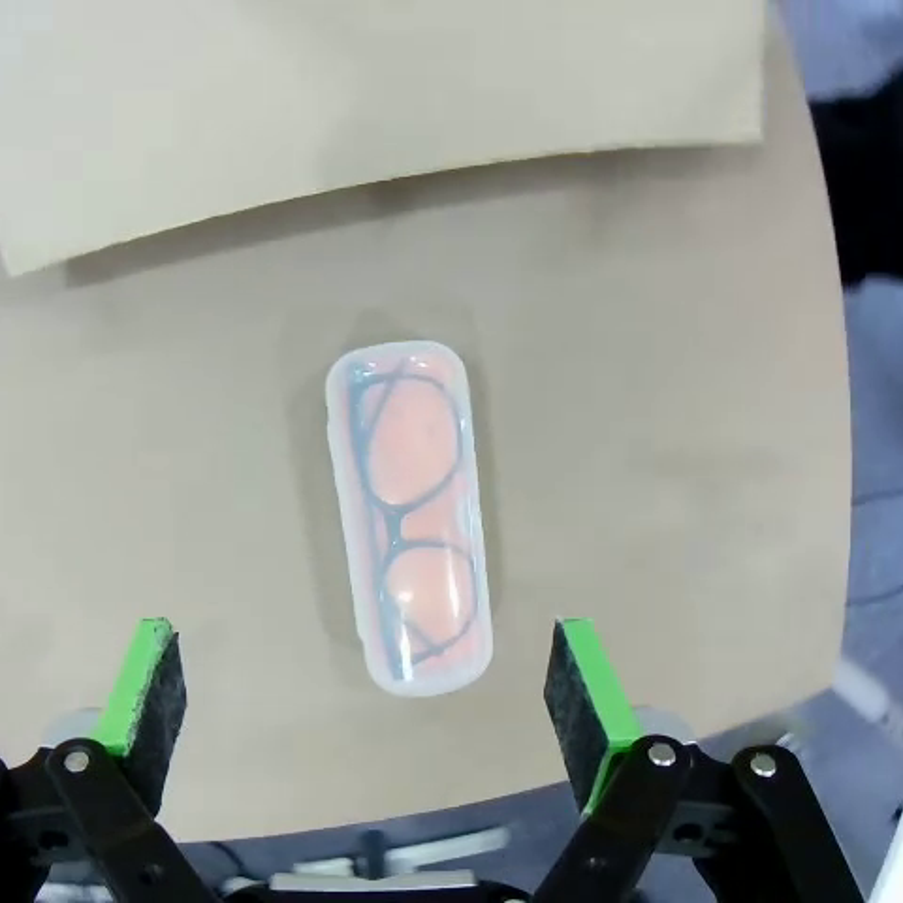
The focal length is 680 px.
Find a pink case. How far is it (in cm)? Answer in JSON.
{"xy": [412, 518], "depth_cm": 30.9}
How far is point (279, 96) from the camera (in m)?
0.219
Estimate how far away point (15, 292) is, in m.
0.275
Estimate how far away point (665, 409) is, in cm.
31.8
